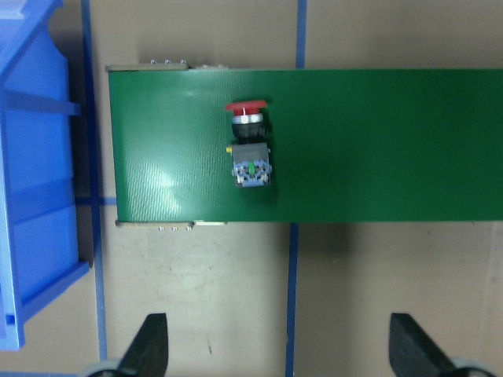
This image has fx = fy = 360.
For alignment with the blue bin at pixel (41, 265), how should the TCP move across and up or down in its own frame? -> Left: 22.8 centimetres, down: 4.1 centimetres.
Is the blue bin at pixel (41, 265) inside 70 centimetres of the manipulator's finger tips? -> Yep.
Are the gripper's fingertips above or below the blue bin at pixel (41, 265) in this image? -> Below.
